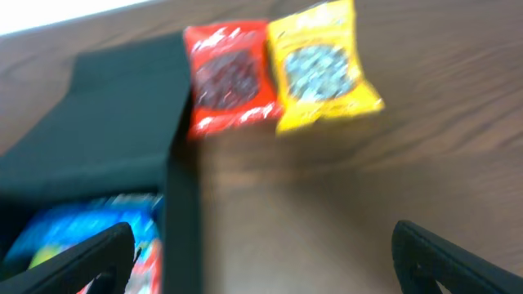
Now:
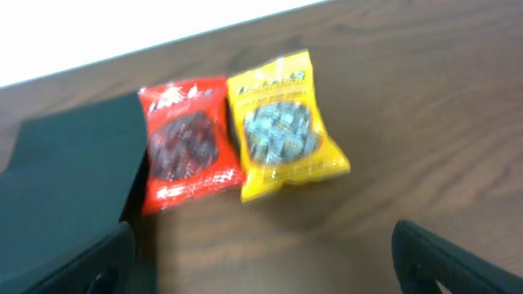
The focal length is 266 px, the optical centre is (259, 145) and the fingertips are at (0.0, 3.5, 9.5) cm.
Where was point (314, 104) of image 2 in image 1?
[352, 49]
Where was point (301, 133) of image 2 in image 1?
[339, 75]
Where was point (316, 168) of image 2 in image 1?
[350, 107]
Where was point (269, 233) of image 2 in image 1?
[298, 163]
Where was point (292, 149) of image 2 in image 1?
[329, 88]
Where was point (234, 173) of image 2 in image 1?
[273, 107]
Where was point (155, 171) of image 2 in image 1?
[201, 101]
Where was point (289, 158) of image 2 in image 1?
[325, 97]
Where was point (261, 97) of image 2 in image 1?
[301, 40]
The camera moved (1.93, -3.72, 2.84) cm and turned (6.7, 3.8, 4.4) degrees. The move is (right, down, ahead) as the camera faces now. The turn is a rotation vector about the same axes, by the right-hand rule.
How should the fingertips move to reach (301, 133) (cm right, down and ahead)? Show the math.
In image 1: (339, 75)
Lens distortion: small
With the camera's turn undone = (339, 75) rotated by (-6.7, -3.8, -4.4) degrees = (314, 103)
Parallax in y = 103 − 133 = -30 px
Pixels from centre = 103 − 145 = -42 px
Depth = (focal length × move down − pixels from centre × move ahead) / parallax = (266 × (-3.72) − (-42) × 2.84) / (-30) = (-989.52 − (-119.28)) / (-30) = -870.24 / (-30) = 29.0 cm
Right of the camera = (x − centre x) × depth / focal length = (301 − 259) × 29.0 / 266 = 4.6 cm
Down from the camera = (y − centre y) × depth / focal length = (133 − 145) × 29.0 / 266 = -1.3 cm
From the fingertips = (right, down, depth) − fingertips = (4.6, -1.3, 29.0) − (0.0, 3.5, 9.5) = (4.6, -4.8, 19.5) cm
Between the fingers? no
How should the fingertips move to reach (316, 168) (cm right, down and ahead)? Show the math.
In image 1: (350, 107)
Lens distortion: small
With the camera's turn undone = (350, 107) rotated by (-6.7, -3.8, -4.4) degrees = (328, 133)
Parallax in y = 133 − 168 = -35 px
Pixels from centre = 133 − 145 = -12 px
Depth = (focal length × move down − pixels from centre × move ahead) / parallax = (266 × (-3.72) − (-12) × 2.84) / (-35) = (-989.52 − (-34.08)) / (-35) = -955.44 / (-35) = 27.3 cm
Right of the camera = (x − centre x) × depth / focal length = (316 − 259) × 27.3 / 266 = 5.9 cm
Down from the camera = (y − centre y) × depth / focal length = (168 − 145) × 27.3 / 266 = 2.4 cm
From the fingertips = (right, down, depth) − fingertips = (5.9, 2.4, 27.3) − (0.0, 3.5, 9.5) = (5.9, -1.1, 17.8) cm
Between the fingers? no
